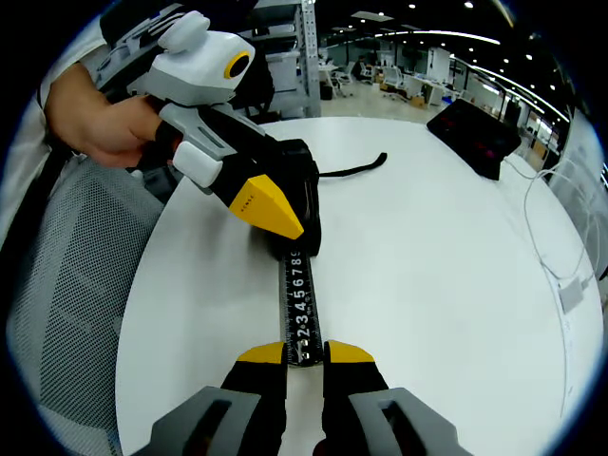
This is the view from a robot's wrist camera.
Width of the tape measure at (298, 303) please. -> 2.3 cm
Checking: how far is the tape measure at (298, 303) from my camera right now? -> 12.7 cm
